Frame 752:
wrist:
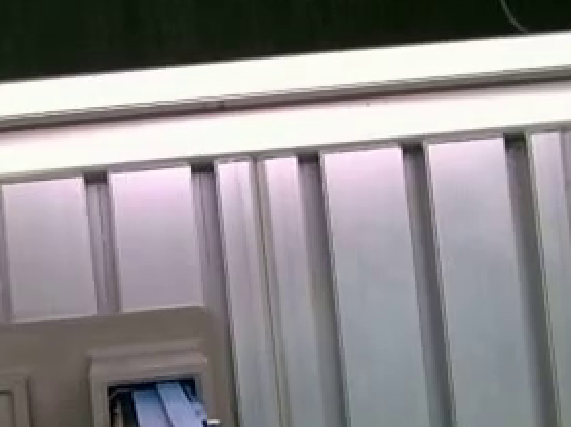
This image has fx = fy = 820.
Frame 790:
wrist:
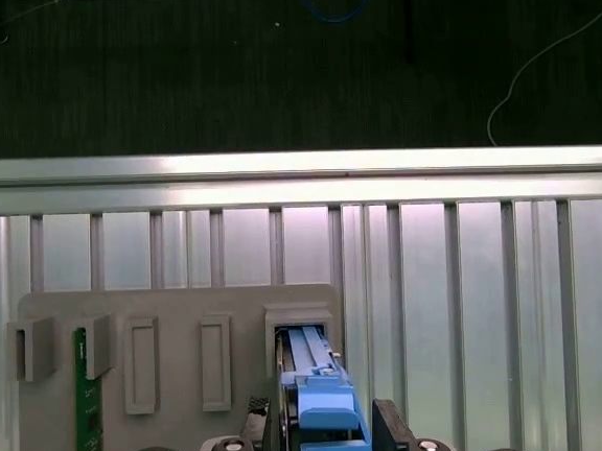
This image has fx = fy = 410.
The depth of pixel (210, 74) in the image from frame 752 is 30.2 centimeters.
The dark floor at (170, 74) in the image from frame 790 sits 107.8 centimeters from the camera.
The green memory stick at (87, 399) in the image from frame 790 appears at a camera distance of 24.1 centimeters.
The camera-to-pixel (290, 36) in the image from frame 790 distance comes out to 110.2 centimeters.
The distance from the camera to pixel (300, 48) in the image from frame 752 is 113.5 centimeters.
